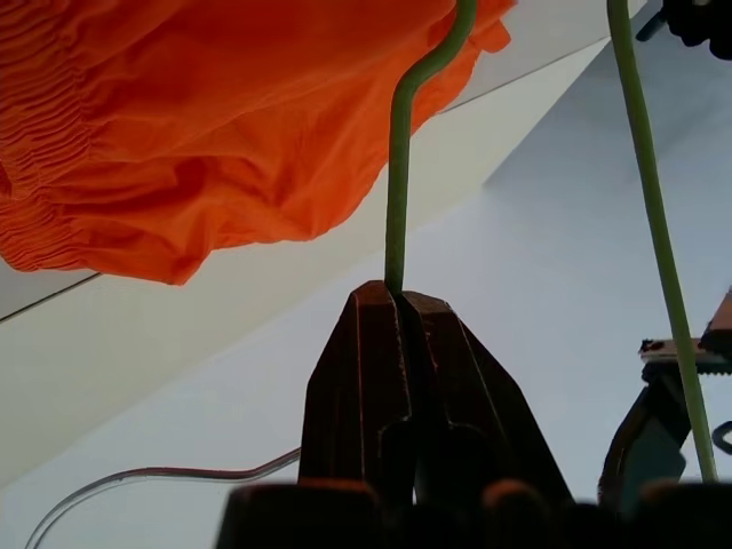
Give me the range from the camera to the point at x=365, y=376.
About 2.5 inches from the camera.
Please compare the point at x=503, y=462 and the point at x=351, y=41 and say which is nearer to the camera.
It's the point at x=503, y=462.
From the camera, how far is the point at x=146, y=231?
It's 8.3 inches away.
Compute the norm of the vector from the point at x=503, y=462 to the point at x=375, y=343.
I get 1.0 inches.
